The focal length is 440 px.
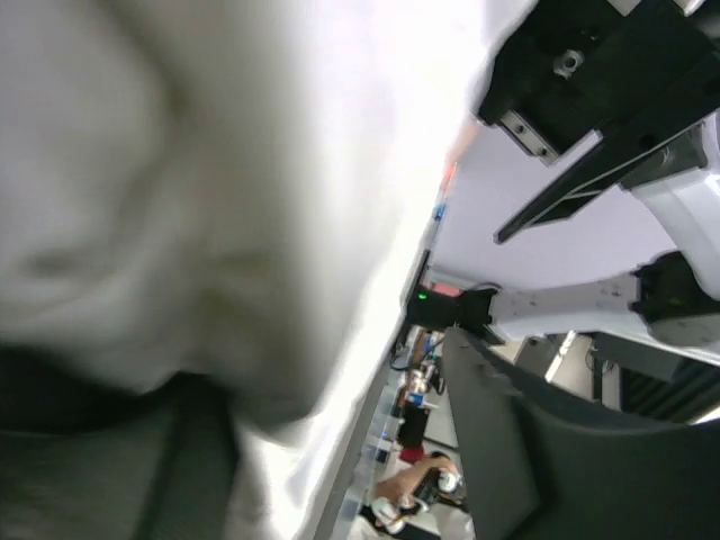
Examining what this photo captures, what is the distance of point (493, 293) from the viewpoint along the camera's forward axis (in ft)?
2.175

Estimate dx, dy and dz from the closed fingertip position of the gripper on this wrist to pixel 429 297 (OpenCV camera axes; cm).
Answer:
(11.0, 2.1, 54.8)

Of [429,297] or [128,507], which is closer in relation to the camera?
[128,507]

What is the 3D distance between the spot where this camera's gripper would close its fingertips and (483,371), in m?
0.060

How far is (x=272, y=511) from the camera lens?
0.401ft

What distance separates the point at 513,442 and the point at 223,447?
0.065 metres

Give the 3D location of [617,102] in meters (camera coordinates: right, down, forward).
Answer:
(0.137, -0.091, 0.234)

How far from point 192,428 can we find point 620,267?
1.012 meters

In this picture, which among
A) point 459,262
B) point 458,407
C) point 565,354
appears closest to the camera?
point 458,407

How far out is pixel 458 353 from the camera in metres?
0.117

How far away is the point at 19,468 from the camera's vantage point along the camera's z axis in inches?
1.78

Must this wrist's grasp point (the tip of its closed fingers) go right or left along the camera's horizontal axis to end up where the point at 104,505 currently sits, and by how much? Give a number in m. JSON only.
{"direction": "left", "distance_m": 0.031}

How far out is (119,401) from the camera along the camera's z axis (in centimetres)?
7.8

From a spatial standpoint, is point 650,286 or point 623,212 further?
point 623,212

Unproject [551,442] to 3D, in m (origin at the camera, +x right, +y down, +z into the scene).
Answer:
(0.028, 0.025, 0.064)

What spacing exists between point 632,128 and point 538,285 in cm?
88.0

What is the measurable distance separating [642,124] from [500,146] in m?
0.638

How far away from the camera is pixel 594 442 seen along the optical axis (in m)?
0.053

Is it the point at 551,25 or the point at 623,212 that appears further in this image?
the point at 623,212

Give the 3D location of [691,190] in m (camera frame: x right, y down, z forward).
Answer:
(0.265, -0.066, 0.350)

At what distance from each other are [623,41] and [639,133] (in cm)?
4.8

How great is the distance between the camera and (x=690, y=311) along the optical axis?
46.0 centimetres

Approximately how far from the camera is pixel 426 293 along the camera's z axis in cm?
69.9

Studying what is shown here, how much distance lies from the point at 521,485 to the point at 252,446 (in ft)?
0.198

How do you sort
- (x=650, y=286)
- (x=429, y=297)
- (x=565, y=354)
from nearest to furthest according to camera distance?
(x=650, y=286) → (x=429, y=297) → (x=565, y=354)

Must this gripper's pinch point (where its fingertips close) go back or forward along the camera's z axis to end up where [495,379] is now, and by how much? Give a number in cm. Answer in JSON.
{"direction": "back", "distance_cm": 5.7}

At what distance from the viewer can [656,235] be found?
0.838 meters
